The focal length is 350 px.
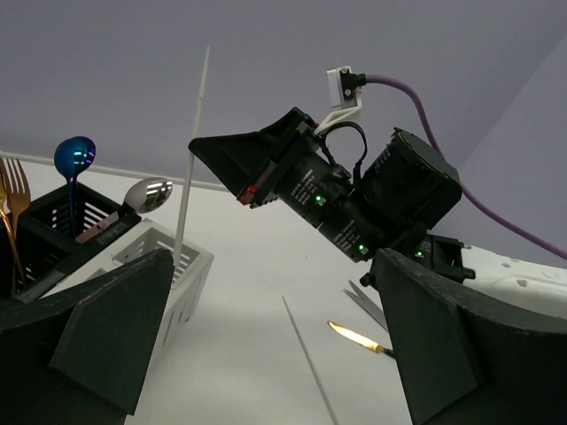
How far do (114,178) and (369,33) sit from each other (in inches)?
23.27

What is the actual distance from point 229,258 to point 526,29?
818 mm

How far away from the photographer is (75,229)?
475 millimetres

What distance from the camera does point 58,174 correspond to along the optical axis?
2.132ft

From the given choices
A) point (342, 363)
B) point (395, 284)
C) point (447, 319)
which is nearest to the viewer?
point (447, 319)

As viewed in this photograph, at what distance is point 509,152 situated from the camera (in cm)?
89.2

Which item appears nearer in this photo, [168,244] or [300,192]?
[300,192]

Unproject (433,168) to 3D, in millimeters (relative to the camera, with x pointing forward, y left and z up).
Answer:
(267, -114, 38)

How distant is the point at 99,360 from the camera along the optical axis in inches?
3.60

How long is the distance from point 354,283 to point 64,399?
686mm

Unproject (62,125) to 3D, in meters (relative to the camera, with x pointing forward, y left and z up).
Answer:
(0.658, 0.429, 0.177)

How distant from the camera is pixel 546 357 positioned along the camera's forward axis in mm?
52

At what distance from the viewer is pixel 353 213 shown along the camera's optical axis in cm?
30.7

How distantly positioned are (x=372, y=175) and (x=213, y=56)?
1.598ft

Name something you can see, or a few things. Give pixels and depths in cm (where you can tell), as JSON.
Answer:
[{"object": "chopstick", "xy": [185, 197]}, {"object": "knife", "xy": [359, 336], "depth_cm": 62.3}]

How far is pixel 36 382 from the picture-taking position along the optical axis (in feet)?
0.226

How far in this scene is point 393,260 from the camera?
12.7cm

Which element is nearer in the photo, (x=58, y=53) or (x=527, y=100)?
(x=58, y=53)
